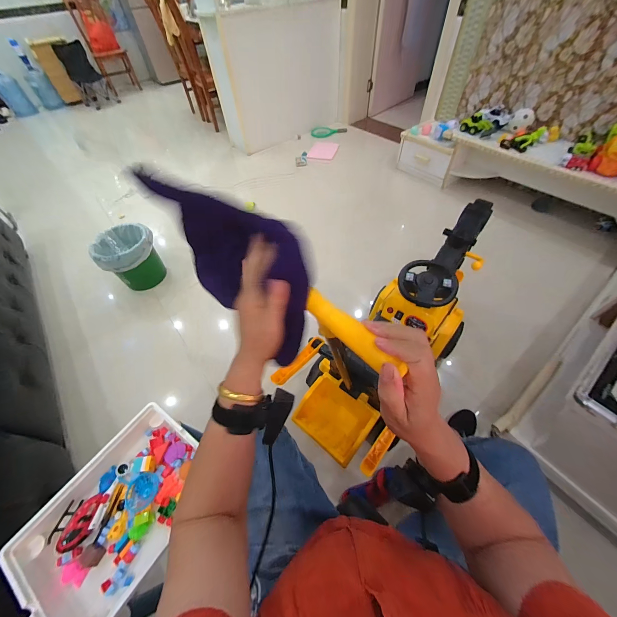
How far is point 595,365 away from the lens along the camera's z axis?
0.633 metres

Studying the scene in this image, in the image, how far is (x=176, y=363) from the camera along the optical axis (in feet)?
4.089

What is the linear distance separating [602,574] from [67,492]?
1.493 meters

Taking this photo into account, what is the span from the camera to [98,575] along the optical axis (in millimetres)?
547

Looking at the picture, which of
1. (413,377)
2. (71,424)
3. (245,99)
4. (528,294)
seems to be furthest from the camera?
(245,99)

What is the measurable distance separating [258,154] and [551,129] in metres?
2.104

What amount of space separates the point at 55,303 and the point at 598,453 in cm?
217.4

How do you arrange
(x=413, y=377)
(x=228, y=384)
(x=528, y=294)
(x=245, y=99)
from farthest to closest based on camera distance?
(x=245, y=99) → (x=528, y=294) → (x=228, y=384) → (x=413, y=377)

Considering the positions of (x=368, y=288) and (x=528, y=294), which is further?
(x=368, y=288)

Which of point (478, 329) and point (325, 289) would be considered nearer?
point (478, 329)

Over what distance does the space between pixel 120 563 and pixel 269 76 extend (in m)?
2.753

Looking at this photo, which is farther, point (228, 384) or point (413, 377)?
point (228, 384)

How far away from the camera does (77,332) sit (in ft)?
4.093

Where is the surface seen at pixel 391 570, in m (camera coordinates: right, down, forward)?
(0.094, 0.295, 0.297)

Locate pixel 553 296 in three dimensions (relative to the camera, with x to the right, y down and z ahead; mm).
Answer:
(1099, -54, 1181)

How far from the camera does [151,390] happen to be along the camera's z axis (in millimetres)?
1145

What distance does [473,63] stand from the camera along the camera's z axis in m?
1.601

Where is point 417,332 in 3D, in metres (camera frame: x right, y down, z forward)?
(0.107, 0.024, 0.257)

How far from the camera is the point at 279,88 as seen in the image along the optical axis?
2.133m

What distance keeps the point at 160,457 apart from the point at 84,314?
1043mm

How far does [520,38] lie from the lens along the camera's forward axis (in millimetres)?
1401

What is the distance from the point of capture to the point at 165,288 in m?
1.420

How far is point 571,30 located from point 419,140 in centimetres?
75.8
